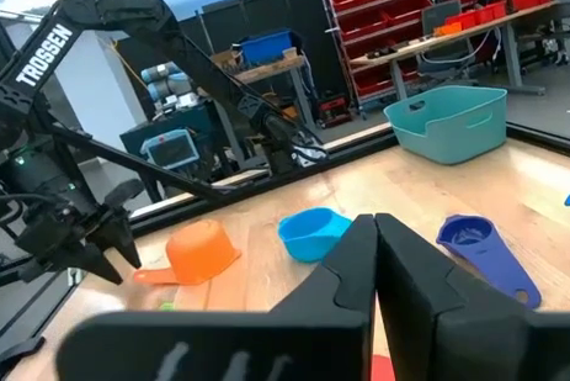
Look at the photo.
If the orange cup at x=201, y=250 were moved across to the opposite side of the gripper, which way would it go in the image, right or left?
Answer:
right
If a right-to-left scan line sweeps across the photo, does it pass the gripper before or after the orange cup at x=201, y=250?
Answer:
before
